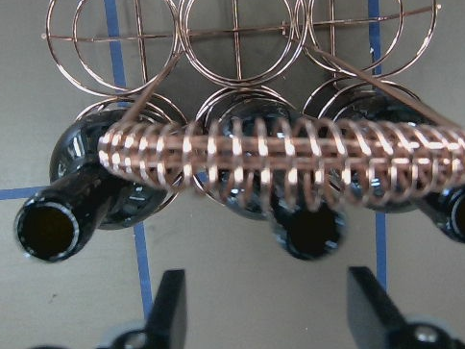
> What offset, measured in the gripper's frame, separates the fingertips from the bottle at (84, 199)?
Should be 7.1 centimeters to the left, 2.9 centimeters up and 1.8 centimeters forward.
